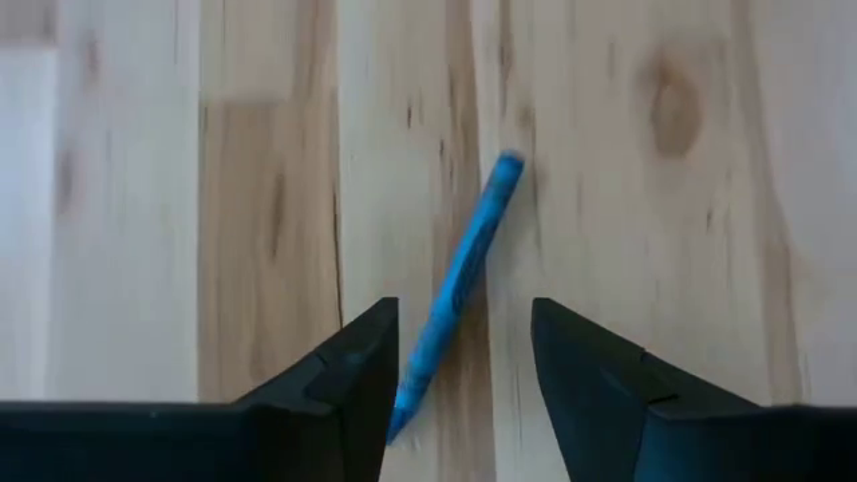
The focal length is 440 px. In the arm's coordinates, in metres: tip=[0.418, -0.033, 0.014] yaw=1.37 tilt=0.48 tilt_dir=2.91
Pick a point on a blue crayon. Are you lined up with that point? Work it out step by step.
Blue crayon: pixel (457, 287)
Going straight down, the gripper lands at: (464, 317)
Error right in the picture: about -0.003 m
Error up in the picture: about 0.009 m
Picture right, in the arm's axes = (cos(yaw), sin(yaw)) = (cos(1.37), sin(1.37)) = (0.199, 0.980)
Picture up, in the arm's axes = (-sin(yaw), cos(yaw)) = (-0.980, 0.199)
Move = error right * picture right + error up * picture up = -0.003 * (0.199, 0.980) + 0.009 * (-0.980, 0.199) = (-0.009, -0.001) m
Target = tip + move = (0.418, -0.033) + (-0.009, -0.001) = (0.409, -0.034) m
Length of the move = sqrt((-0.009)^2 + (-0.001)^2) = 0.009 m
Lined up (within 0.02 m)? 0.009 < 0.02, so yes
